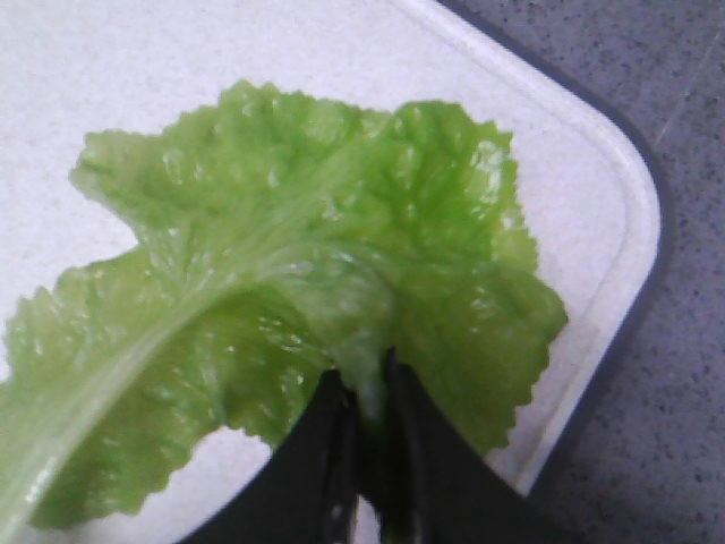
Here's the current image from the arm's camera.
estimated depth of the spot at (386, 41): 170 mm
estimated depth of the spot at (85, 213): 144 mm
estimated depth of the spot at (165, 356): 127 mm
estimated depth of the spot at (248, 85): 158 mm
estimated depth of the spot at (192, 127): 151 mm
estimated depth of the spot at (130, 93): 154 mm
